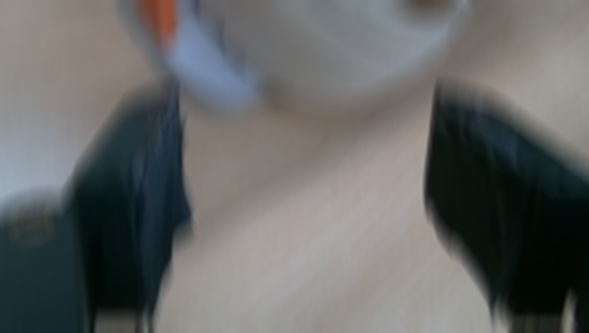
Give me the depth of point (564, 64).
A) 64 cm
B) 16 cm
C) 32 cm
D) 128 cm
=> C
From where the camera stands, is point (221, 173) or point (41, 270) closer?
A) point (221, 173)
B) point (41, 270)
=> B
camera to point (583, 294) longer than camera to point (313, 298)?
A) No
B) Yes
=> A
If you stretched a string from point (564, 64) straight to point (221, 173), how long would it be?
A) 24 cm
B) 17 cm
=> A
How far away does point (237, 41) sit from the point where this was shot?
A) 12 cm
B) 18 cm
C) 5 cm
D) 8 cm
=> B
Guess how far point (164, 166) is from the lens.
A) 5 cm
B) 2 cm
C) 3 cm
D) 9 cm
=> D
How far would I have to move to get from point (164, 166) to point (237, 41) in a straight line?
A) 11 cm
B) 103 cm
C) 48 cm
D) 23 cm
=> A
